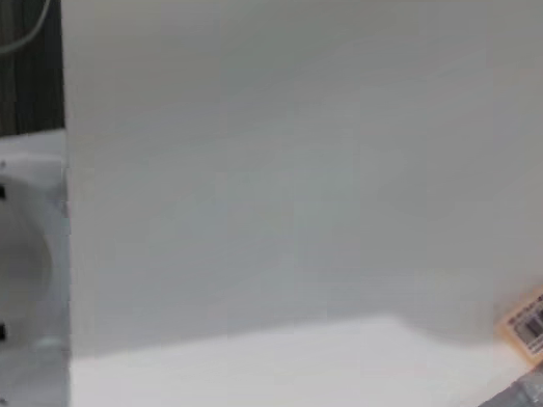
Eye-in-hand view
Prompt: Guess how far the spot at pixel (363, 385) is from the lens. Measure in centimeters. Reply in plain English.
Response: 26.6 centimetres from the camera.

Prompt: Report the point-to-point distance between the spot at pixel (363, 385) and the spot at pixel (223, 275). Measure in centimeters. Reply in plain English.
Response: I'd say 7.7 centimetres.

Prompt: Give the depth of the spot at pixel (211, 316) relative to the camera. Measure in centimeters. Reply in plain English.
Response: It's 28.3 centimetres away.

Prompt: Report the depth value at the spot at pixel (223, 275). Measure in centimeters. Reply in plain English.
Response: About 28.5 centimetres from the camera.

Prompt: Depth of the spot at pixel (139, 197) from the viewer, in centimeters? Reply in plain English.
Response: The camera is 29.9 centimetres from the spot at pixel (139, 197).

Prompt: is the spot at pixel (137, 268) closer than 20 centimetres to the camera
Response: no

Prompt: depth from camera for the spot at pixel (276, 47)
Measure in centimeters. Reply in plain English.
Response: Roughly 29.9 centimetres.

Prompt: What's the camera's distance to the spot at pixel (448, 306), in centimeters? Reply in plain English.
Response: That's 26.4 centimetres.

